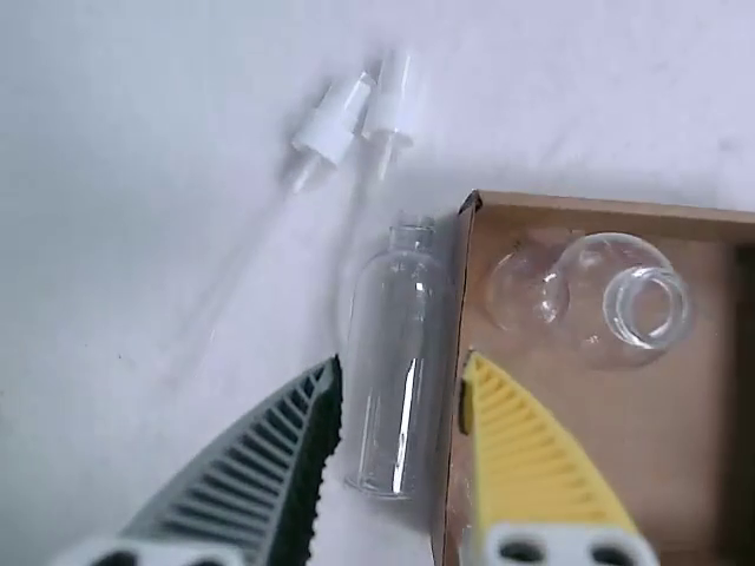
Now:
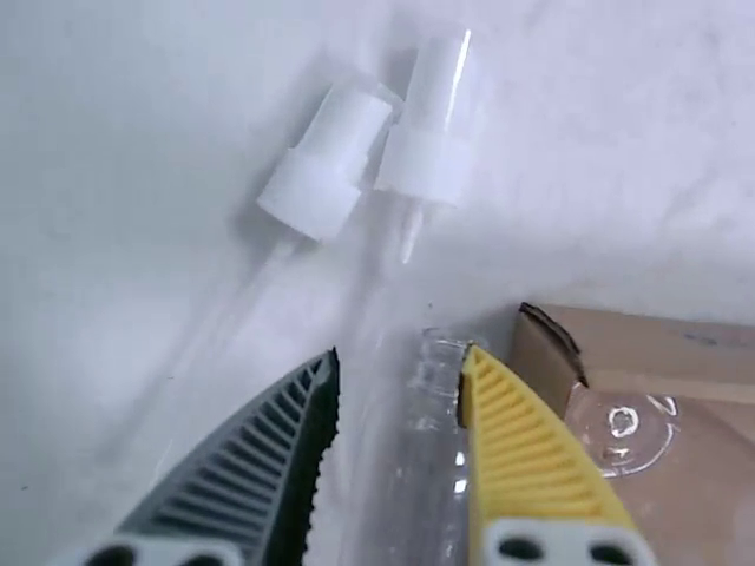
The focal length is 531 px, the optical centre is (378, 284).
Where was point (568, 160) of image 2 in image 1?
[481, 118]
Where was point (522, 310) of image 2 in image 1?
[460, 212]
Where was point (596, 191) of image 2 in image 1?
[501, 136]
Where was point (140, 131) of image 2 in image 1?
[221, 110]
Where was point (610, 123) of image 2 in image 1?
[504, 95]
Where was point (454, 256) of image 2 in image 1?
[415, 180]
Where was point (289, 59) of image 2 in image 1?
[309, 65]
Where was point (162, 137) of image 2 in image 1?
[233, 113]
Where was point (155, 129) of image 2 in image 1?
[229, 108]
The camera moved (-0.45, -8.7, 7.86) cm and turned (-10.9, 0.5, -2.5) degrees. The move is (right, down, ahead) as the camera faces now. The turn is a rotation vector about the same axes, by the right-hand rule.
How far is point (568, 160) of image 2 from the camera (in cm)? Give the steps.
Same point in image 1: (481, 118)
Lens distortion: small
Without the rotation = (481, 118) rotated by (10.9, -0.5, 2.5) degrees = (495, 4)
Shift in y = 4 - 160 = -156 px
Pixels from centre = 4 - 284 = -280 px
Depth = (focal length * move down - pixels from centre * move ahead) / shift = (531 * (-8.7) - (-280) * 7.86) / (-156) = (-4619.7 - (-2200.8)) / (-156) = -2418.9 / (-156) = 15.5 cm
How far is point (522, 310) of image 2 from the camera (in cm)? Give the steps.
Same point in image 1: (460, 212)
Lens distortion: small
Without the rotation = (460, 212) rotated by (10.9, -0.5, 2.5) degrees = (464, 109)
Shift in y = 109 - 310 = -201 px
Pixels from centre = 109 - 284 = -175 px
Depth = (focal length * move down - pixels from centre * move ahead) / shift = (531 * (-8.7) - (-175) * 7.86) / (-201) = (-4619.7 - (-1375.5)) / (-201) = -3244.2 / (-201) = 16.1 cm
